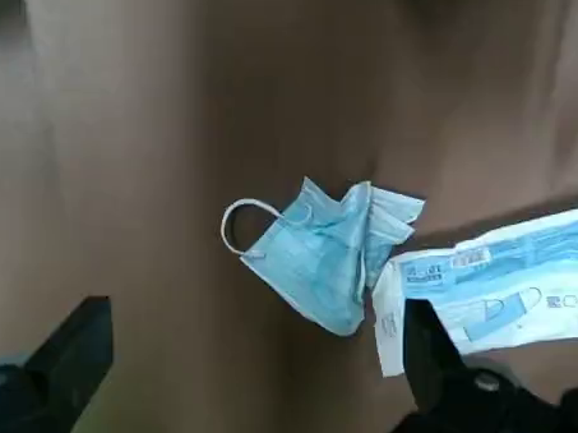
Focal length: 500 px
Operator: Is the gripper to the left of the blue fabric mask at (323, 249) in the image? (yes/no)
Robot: yes
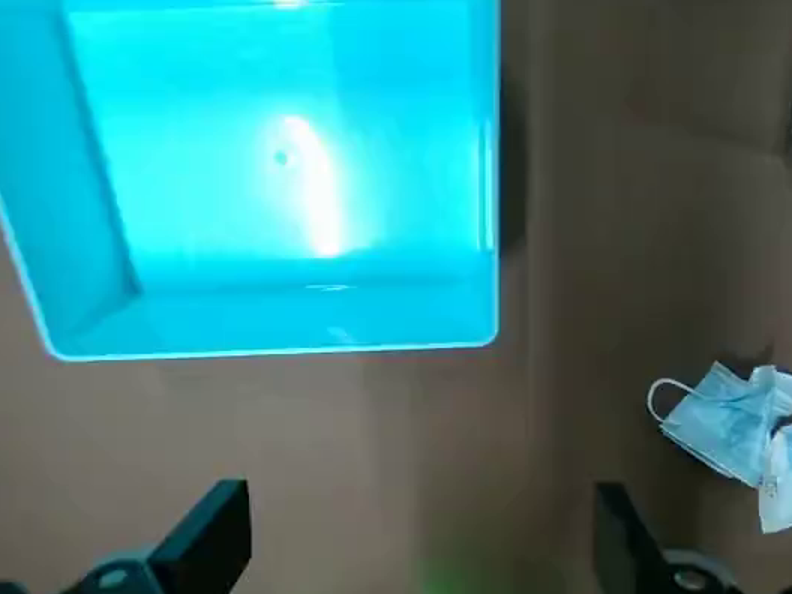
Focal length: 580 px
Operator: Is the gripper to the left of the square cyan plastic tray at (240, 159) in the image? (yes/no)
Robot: no
